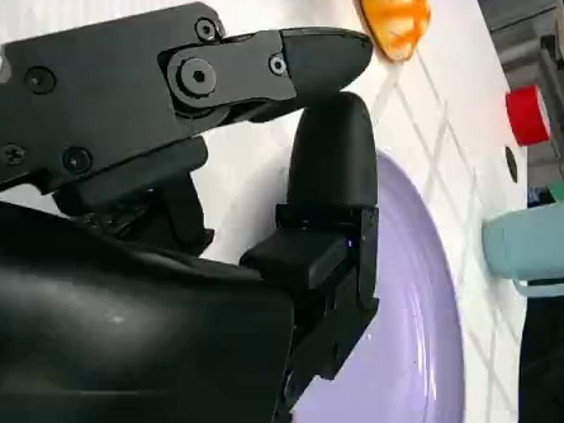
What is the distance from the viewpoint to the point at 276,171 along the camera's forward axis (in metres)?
0.26

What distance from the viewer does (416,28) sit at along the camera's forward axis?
38.4 centimetres

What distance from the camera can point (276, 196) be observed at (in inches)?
9.98

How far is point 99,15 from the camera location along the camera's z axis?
18.7 centimetres

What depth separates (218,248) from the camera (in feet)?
0.71

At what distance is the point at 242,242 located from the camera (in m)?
0.23

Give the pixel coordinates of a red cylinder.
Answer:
[526,114]

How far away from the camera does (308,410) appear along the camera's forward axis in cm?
23.1
